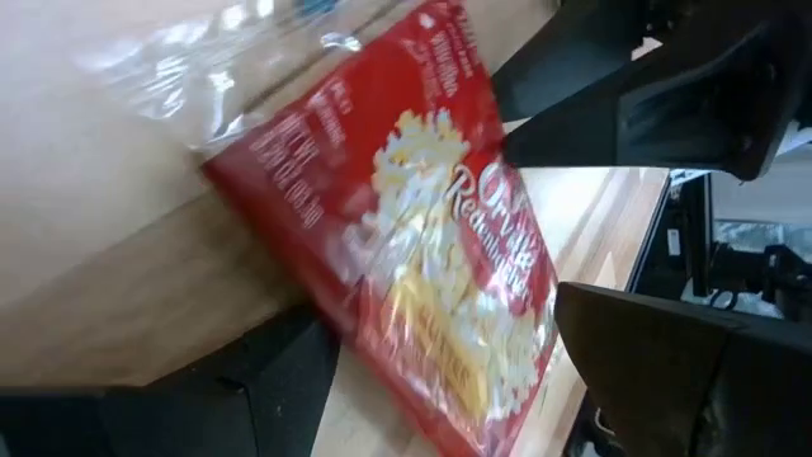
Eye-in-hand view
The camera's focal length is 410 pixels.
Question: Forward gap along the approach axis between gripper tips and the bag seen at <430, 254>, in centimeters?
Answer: Around 1.1 centimeters forward.

